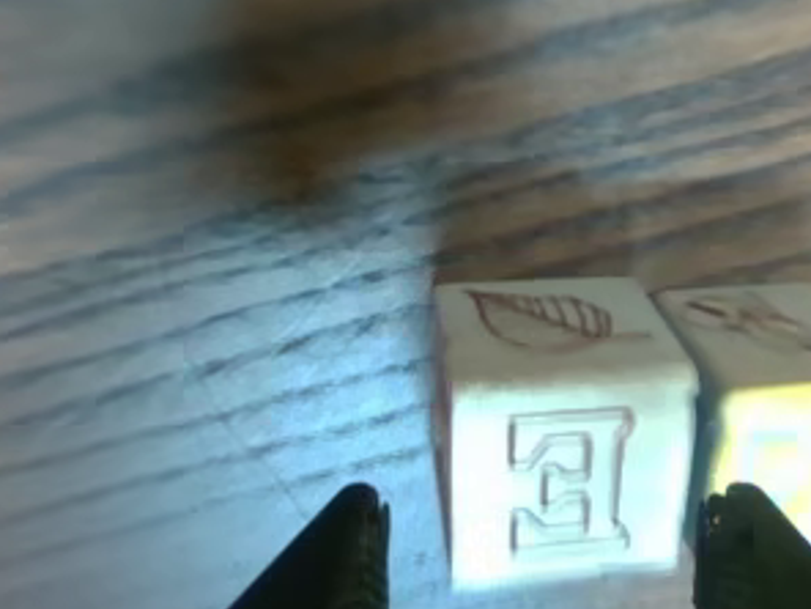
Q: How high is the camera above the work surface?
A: The camera is at 0.120 metres.
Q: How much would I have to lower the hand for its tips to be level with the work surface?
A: The drop is 0.043 metres.
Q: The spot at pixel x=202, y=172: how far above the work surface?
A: Its height is 0.000 metres.
